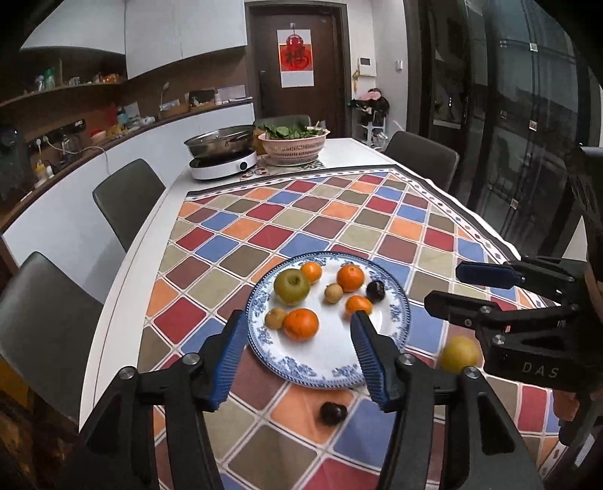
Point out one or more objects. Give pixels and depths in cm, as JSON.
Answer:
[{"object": "yellow fruit", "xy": [460, 354], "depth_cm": 18.8}, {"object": "dark plum", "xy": [376, 290], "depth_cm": 29.1}, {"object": "green apple", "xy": [292, 287], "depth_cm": 28.4}, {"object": "steel pot", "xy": [222, 151], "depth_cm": 65.8}, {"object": "blue-and-white plate", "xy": [332, 362], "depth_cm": 23.8}]

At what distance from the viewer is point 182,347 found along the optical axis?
0.864 ft

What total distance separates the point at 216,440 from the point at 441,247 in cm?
46.8

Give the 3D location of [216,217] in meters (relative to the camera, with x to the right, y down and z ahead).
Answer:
(-0.195, -0.092, 0.517)

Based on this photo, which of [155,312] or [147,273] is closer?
[155,312]

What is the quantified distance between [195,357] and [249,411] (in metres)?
0.17

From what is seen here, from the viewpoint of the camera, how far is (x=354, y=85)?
1768 millimetres

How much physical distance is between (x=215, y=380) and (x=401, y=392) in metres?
0.07

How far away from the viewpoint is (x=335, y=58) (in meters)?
1.68

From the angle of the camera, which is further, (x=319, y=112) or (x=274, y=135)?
(x=319, y=112)

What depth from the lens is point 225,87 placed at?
154.7 cm

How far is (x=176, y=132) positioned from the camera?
1.47 meters

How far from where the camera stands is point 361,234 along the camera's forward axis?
427 mm

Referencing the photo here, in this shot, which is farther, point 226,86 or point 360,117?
point 360,117

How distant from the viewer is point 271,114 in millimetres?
1970

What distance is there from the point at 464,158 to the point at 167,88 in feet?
8.04

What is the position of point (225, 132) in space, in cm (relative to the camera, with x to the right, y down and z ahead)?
(-28.3, -48.1, 77.6)

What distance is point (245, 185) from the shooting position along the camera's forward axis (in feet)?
2.14
